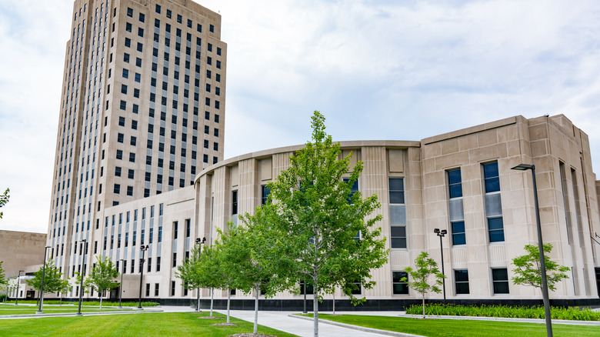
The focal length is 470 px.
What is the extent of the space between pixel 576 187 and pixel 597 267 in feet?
23.6

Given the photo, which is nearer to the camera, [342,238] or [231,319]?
[342,238]

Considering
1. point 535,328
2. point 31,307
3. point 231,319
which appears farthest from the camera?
point 31,307

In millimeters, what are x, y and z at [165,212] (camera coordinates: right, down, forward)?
(-19485, 6420, 68438)

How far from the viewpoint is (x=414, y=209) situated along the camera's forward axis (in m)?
44.5

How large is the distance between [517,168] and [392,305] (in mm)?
27856

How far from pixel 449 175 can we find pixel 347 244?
2762 cm

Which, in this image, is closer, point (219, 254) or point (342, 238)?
point (342, 238)

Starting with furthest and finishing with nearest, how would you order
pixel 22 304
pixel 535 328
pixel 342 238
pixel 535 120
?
pixel 22 304
pixel 535 120
pixel 535 328
pixel 342 238

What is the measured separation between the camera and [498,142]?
39844 millimetres

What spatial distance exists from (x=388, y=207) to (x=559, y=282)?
15218mm

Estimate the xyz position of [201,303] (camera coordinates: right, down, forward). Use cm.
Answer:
(-1104, 1508, 5266)

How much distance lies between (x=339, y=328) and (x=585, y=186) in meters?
32.1

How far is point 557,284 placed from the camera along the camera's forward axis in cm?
3569

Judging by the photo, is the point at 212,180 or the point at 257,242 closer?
the point at 257,242

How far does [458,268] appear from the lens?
40656 millimetres

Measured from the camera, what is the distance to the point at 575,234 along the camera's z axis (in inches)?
1544

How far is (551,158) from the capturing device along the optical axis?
3775 cm

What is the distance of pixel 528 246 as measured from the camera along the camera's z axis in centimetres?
3167

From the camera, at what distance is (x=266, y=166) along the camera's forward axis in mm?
49781

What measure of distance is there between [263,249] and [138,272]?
6038 centimetres

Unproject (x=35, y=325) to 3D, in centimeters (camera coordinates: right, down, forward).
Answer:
(-1476, 874, 2633)

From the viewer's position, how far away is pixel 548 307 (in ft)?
53.0
